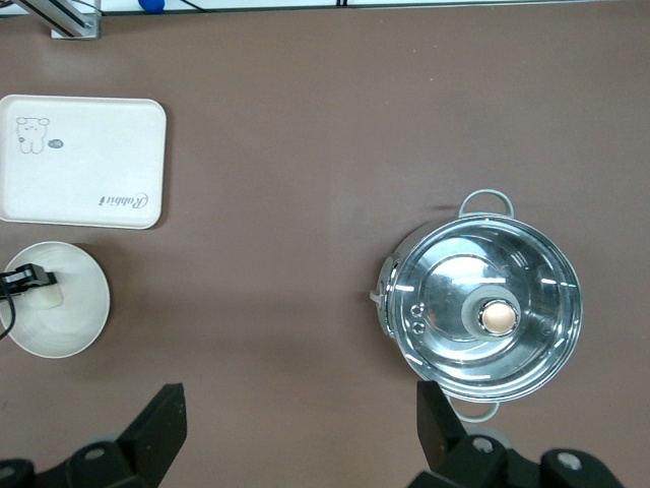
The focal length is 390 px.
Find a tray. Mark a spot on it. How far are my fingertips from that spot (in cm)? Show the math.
Where the fingertips would meet: at (301, 388), depth ~ 16.4 cm
Tray: at (82, 160), depth ~ 67.4 cm
Ahead = object depth - fingertip depth = 67.4 - 16.4 = 51.0 cm
Right of the fingertips ~ -41.2 cm
Down from the fingertips ~ -20.8 cm
Total distance = sqrt(ahead**2 + right**2 + down**2) = sqrt(51.0**2 + (-41.2)**2 + (-20.8)**2) = 68.8 cm
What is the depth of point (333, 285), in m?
0.650
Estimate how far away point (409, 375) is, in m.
0.642
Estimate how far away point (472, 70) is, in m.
0.632
